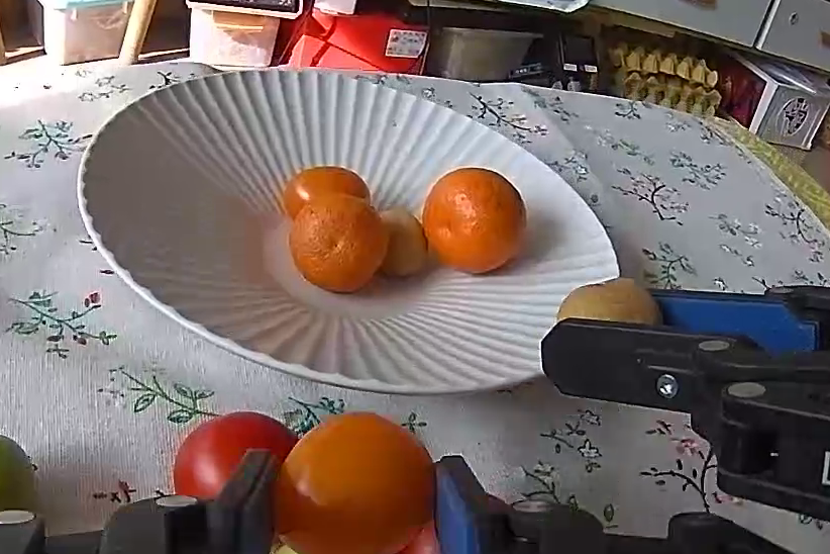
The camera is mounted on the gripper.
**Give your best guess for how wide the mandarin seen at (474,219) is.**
4.0 centimetres.

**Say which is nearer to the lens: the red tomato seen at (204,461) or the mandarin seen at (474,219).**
The red tomato.

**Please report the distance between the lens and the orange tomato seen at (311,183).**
29.7 centimetres.

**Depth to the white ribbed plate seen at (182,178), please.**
28.9 centimetres.

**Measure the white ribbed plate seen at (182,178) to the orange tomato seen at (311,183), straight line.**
5.1 centimetres.

